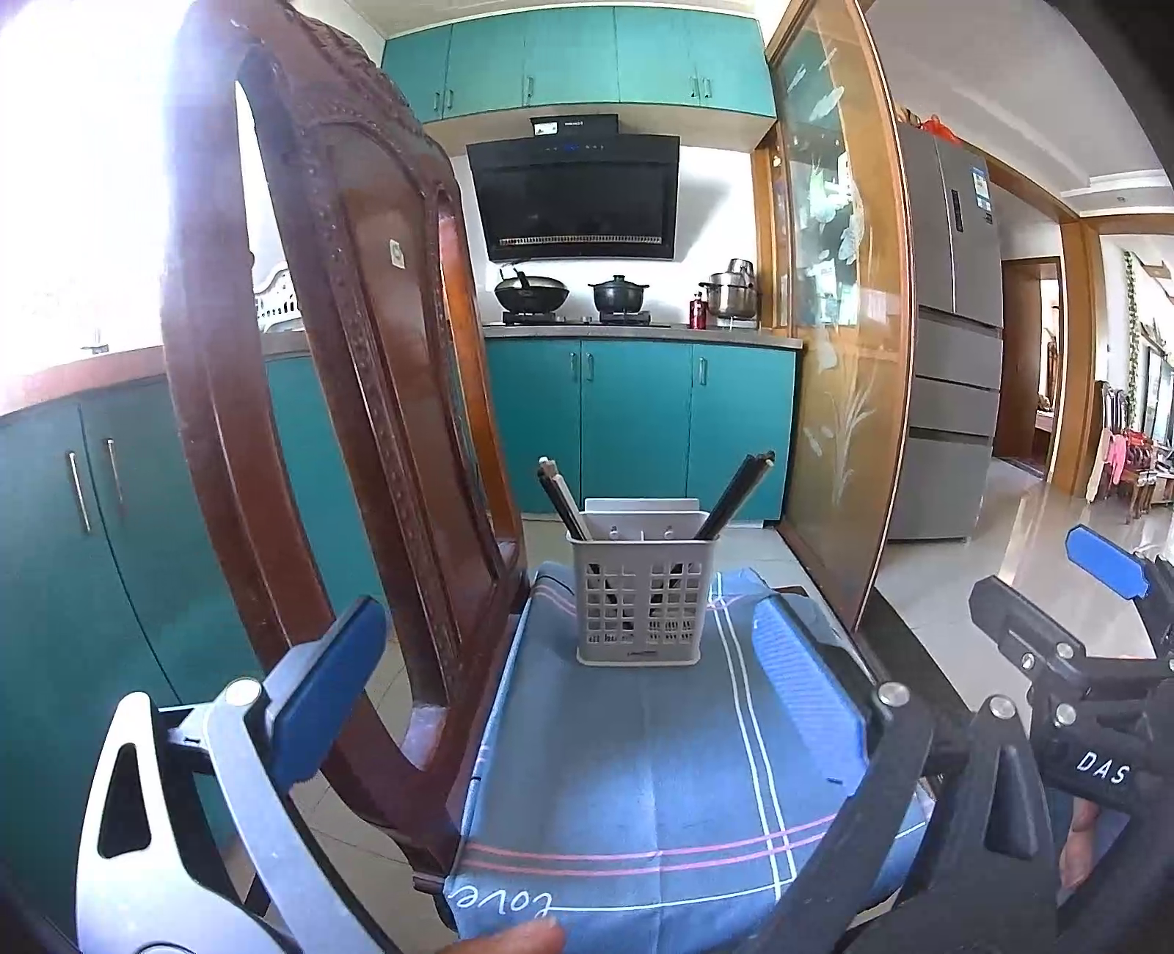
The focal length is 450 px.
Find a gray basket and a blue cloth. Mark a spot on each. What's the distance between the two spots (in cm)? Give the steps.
Gray basket: pixel (644, 599), depth ≈ 41.8 cm
Blue cloth: pixel (646, 764), depth ≈ 31.5 cm
Gap across the image ≈ 12.1 cm
Depth gap = 41.8 − 31.5 = 10.3 cm
Total distance = √(gap across the image² + depth gap²) = √(12.1² + 10.3²) = 15.9 cm
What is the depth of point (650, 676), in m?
0.427
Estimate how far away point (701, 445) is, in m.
1.692
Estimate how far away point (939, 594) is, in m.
1.166
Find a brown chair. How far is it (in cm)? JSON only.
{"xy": [353, 412], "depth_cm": 23.9}
